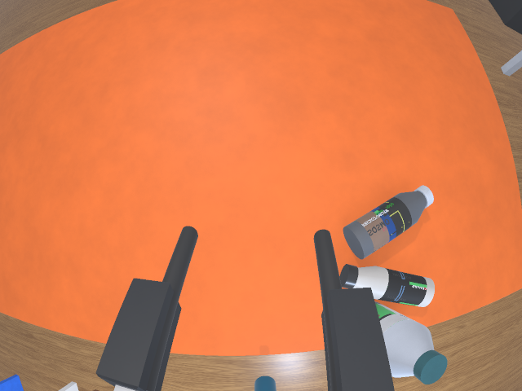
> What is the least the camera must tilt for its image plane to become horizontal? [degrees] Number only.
9
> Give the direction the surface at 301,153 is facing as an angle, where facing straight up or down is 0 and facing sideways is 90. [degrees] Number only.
0
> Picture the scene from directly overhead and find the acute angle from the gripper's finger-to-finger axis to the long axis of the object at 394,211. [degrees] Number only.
29
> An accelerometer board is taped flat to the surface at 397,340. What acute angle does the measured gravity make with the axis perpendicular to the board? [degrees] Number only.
60
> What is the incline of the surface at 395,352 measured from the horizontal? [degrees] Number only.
60
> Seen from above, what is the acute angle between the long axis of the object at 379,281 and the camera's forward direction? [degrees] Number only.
75
